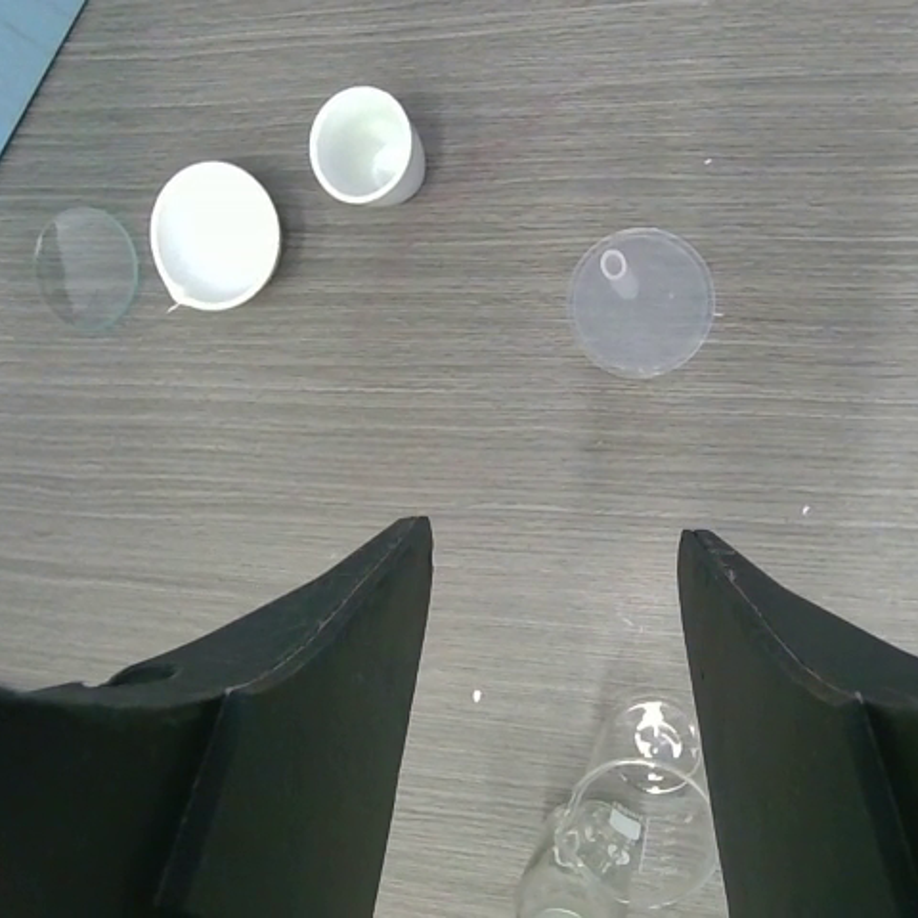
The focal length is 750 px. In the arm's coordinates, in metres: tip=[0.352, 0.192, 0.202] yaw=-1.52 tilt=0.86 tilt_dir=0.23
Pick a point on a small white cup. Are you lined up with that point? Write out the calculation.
Small white cup: at (368, 157)
Going straight down, the gripper lands at: (646, 487)
Error right in the image ≈ -0.117 m
Error up in the image ≈ 0.142 m
Image right, in the arm's axes = (cos(yaw), sin(yaw)) = (cos(-1.52), sin(-1.52)) = (0.051, -0.999)
Image up, in the arm's axes = (-sin(yaw), cos(yaw)) = (0.999, 0.051)
Move = error right * image right + error up * image up = -0.117 * (0.051, -0.999) + 0.142 * (0.999, 0.051) = (0.136, 0.124) m
Target = tip + move = (0.352, 0.192) + (0.136, 0.124) = (0.488, 0.316) m
Distance to move = sqrt(0.136^2 + 0.124^2) = 0.184 m
Lined up (within 0.02 m)? 0.184 >= 0.02, so no
